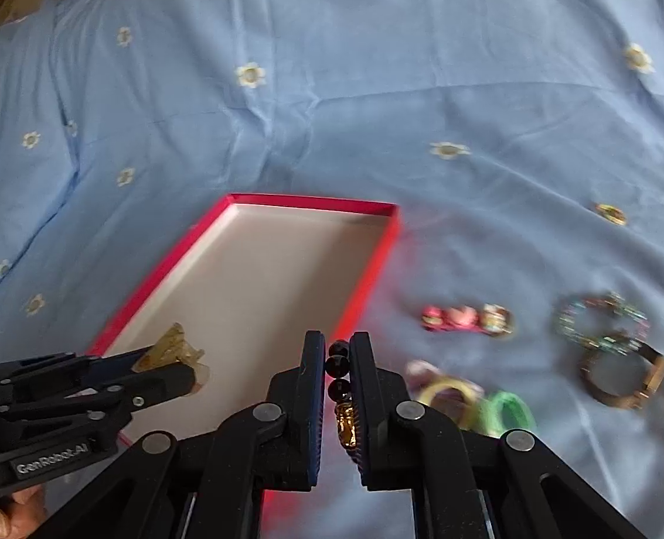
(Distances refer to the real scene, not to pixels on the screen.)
How distant is the spot at pixel (623,147) from the spot at pixel (223,202)?
=> ~50.2 centimeters.
Can you tell me which is farther away, the spot at pixel (150,155) or the spot at pixel (623,147)?
=> The spot at pixel (150,155).
Tell me the distance from the viewpoint to the spot at pixel (357,517).
=> ~16.7 centimeters.
At what distance from the camera does the spot at pixel (304,269) appear?
=> ~33.1 centimeters.
How far is the spot at pixel (150,155) to the spot at pixel (304,269)?
=> ~46.9 centimeters.
Range to the spot at pixel (223,202)?
=> ~41.2 centimeters.
